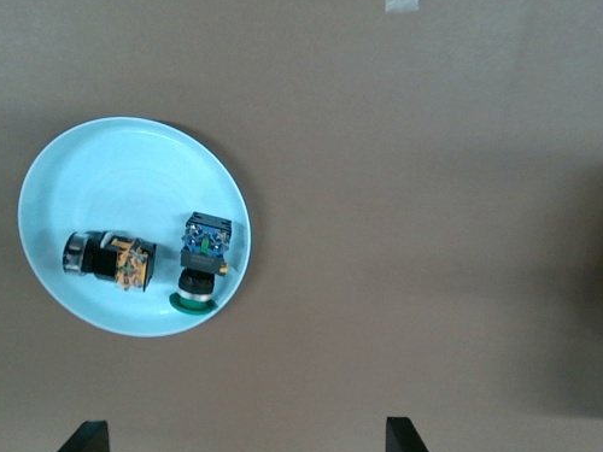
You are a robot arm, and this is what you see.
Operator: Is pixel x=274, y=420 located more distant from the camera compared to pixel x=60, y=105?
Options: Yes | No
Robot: Yes
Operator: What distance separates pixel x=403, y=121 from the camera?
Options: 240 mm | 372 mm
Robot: 372 mm
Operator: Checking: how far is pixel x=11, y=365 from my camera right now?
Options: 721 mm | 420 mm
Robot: 420 mm
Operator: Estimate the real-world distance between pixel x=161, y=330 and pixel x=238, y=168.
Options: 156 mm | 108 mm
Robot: 156 mm
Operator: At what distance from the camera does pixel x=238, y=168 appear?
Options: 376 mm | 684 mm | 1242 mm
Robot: 376 mm
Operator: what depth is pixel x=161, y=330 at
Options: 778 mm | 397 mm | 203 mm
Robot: 397 mm
